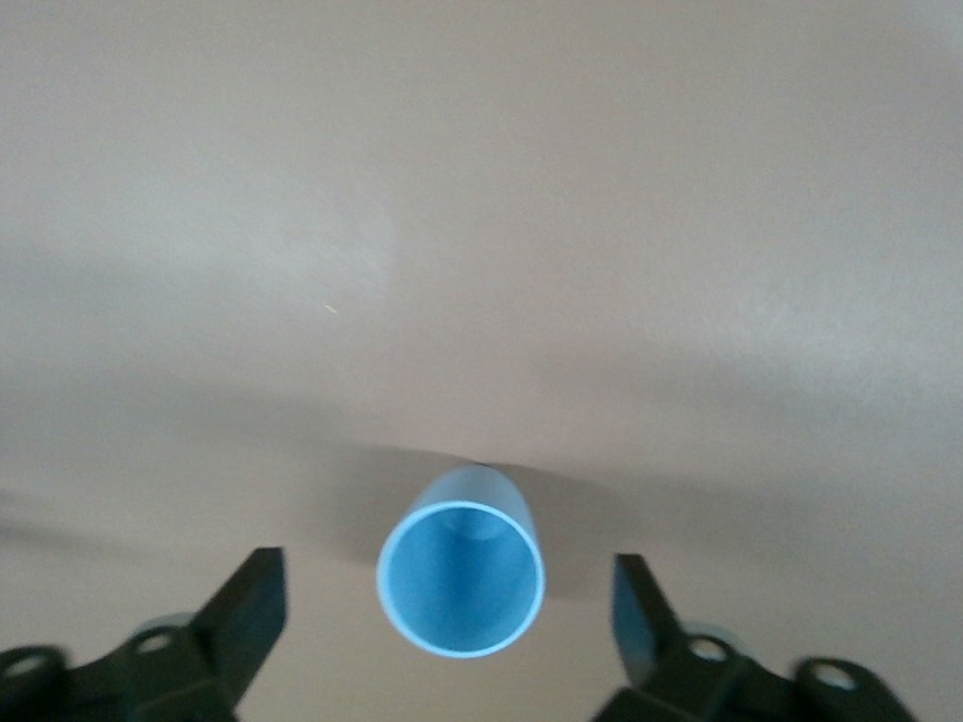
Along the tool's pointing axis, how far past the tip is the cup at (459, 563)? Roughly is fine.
18 centimeters
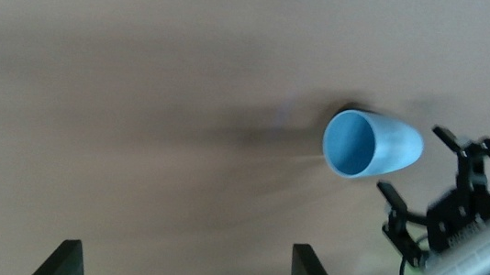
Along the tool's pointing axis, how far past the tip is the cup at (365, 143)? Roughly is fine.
26 centimeters
